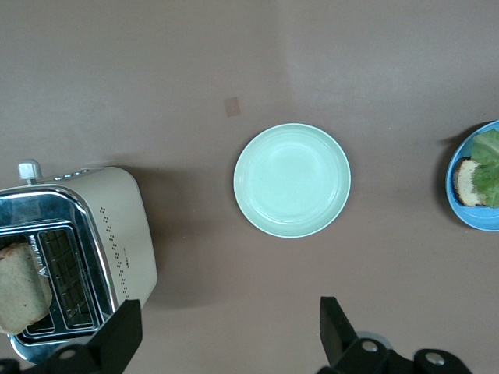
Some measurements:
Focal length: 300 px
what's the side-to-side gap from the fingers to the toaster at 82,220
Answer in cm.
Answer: Best guess: 19.5cm to the left.
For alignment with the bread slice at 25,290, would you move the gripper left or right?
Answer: From what I can see, left.
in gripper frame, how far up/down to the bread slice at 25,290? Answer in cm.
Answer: Move the gripper 8.1cm down.
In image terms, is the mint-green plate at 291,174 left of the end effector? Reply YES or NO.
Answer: NO.
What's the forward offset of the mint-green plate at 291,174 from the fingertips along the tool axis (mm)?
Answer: 369mm or so.
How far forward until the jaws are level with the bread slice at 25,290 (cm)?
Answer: Still 20.4cm.
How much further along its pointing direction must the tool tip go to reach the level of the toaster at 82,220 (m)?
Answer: The toaster at 82,220 is 0.200m ahead.
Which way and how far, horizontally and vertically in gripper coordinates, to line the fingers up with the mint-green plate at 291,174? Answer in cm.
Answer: It's 7.9cm to the right and 5.7cm up.
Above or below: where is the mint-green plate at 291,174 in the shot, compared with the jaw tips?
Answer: In the shot, the mint-green plate at 291,174 is above the jaw tips.
